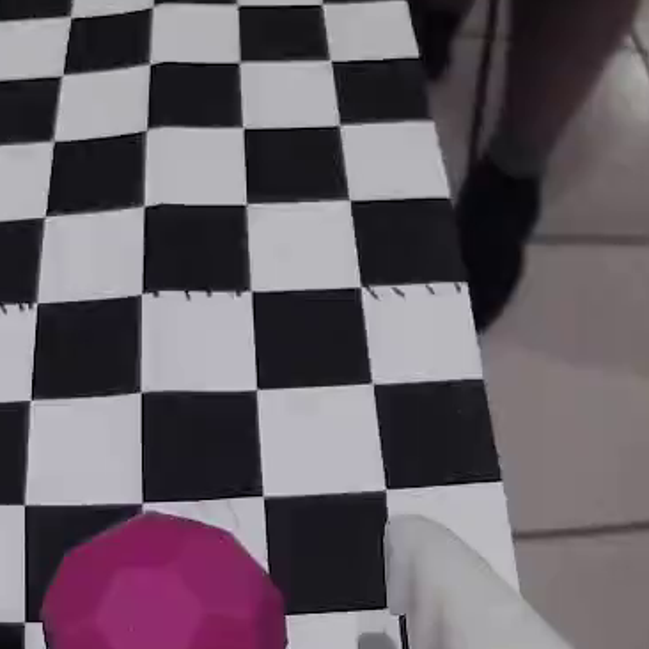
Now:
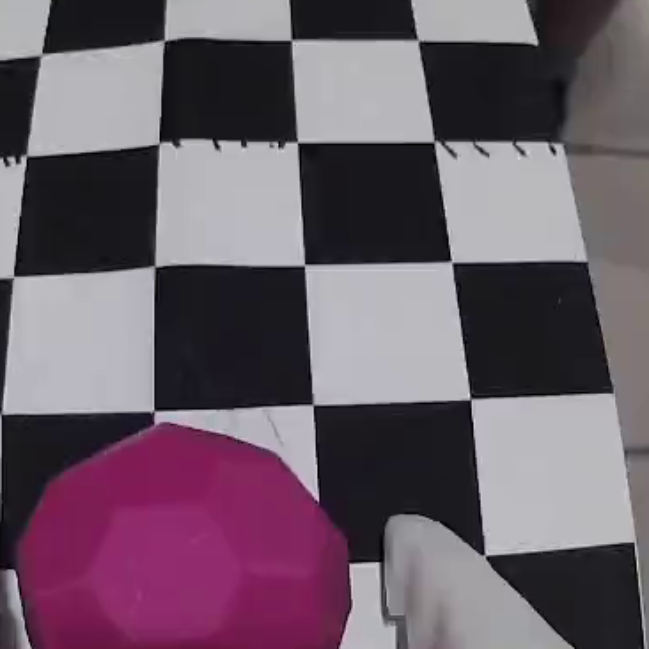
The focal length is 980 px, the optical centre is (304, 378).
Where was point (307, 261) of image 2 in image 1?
[259, 386]
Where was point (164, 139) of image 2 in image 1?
[145, 290]
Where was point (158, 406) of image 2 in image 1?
[145, 499]
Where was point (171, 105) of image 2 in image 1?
[150, 262]
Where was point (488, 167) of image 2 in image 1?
[404, 306]
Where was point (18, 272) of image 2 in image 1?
[34, 396]
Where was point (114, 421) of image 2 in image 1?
[112, 510]
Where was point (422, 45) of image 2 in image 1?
[354, 204]
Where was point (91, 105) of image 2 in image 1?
[87, 260]
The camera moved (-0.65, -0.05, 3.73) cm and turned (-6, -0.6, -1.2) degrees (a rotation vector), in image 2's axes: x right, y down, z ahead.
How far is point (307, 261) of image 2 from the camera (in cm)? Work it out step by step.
Match in image 1: (259, 386)
Lens distortion: small
Without the rotation = (259, 386) rotated by (6, 0.6, 1.2) degrees = (270, 282)
Shift in x = 270 - 307 = -37 px
Pixels from centre = 270 - 304 = -34 px
Depth = (focal length * move right - pixels from centre * move ahead) / shift = (980 * (-0.65) - (-34) * 3.73) / (-37) = (-637 - (-126.82)) / (-37) = -510.18 / (-37) = 13.8 cm
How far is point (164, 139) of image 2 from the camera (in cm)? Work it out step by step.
Match in image 1: (145, 290)
Lens distortion: too large to triangulate
Depth: about 13.6 cm
